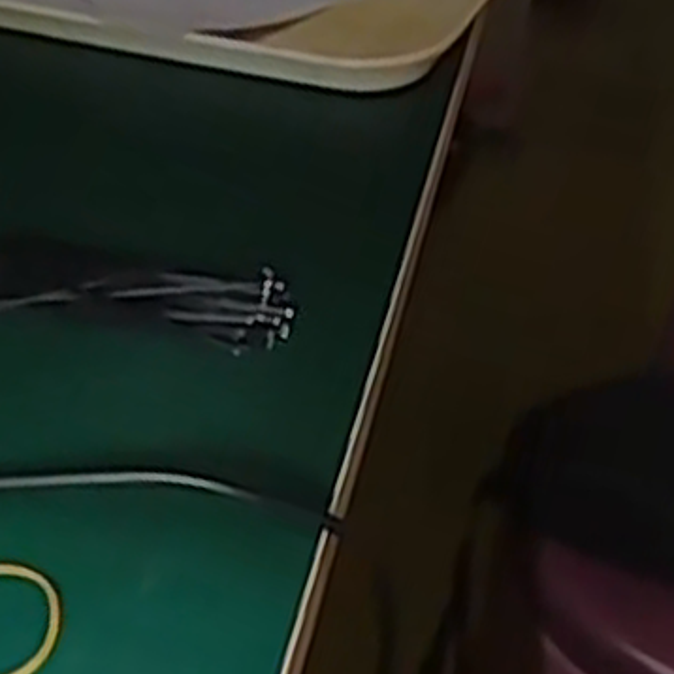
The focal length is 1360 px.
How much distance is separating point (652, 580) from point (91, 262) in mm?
415

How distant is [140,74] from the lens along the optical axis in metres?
0.68

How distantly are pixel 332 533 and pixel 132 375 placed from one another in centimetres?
10.3

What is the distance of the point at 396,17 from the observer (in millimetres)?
710

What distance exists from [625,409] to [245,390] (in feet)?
1.10

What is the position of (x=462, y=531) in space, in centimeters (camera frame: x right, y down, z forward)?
(8.1, 12.7, 88.1)

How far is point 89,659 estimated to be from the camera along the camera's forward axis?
375mm

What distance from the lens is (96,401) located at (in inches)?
18.22

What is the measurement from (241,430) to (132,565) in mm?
71

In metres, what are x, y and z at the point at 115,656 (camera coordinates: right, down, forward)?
(-0.062, 0.089, 0.377)

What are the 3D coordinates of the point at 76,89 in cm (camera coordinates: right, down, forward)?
(-13.2, -12.5, 69.0)

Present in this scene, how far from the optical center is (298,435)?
1.512 feet

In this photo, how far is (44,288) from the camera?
0.51 m

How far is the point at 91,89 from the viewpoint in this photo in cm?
68.8

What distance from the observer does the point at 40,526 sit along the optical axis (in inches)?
16.08

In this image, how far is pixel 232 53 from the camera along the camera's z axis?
2.120 feet

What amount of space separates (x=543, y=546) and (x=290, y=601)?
0.42 meters

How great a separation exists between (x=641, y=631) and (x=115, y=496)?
441 mm
